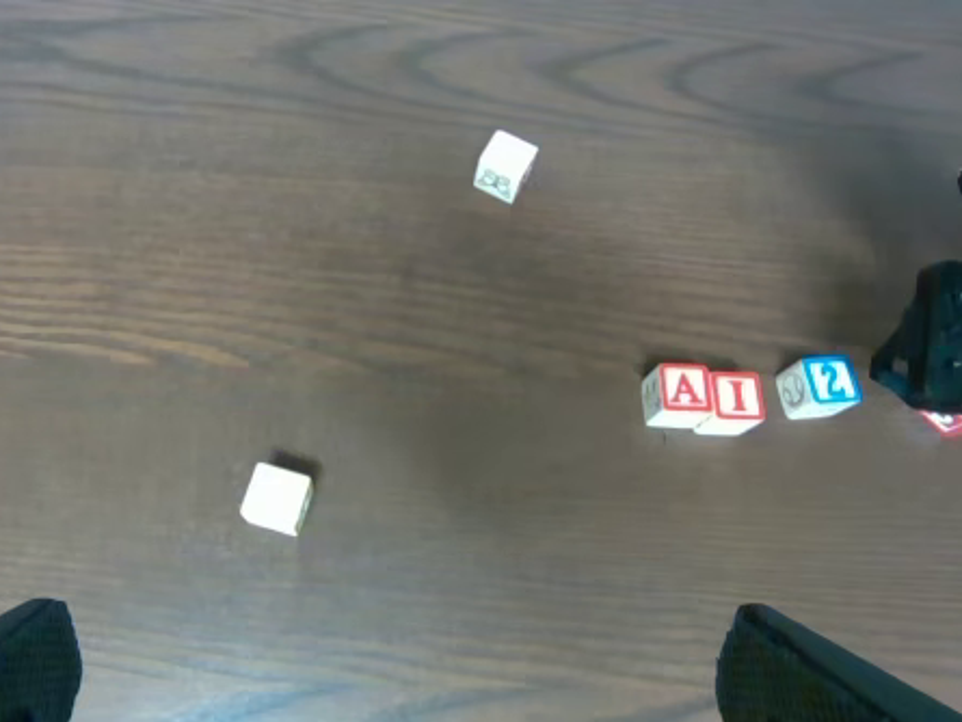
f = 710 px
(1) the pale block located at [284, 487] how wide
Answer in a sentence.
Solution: For the pale block located at [284, 487], the width is 3.2 centimeters.
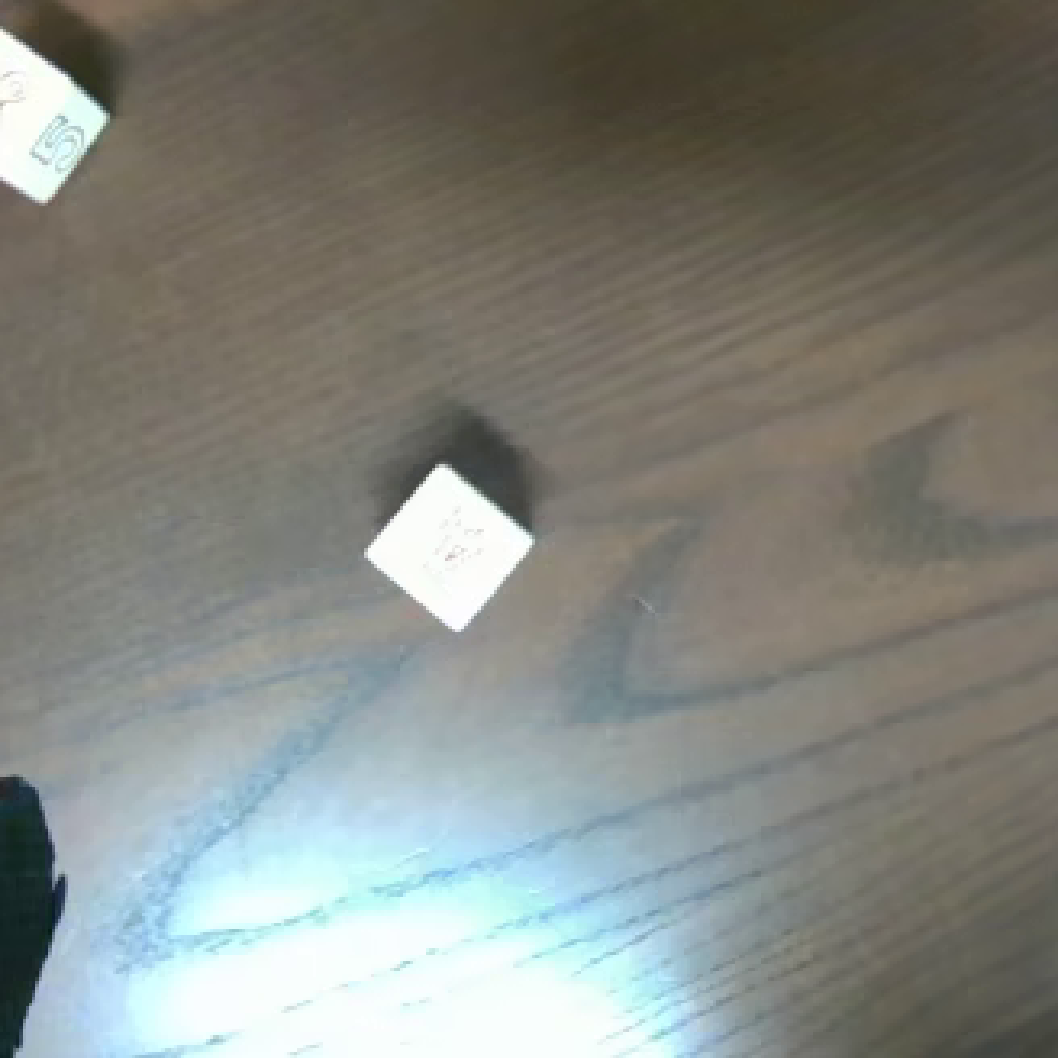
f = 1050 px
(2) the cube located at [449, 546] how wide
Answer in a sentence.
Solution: For the cube located at [449, 546], the width is 3.0 centimeters.
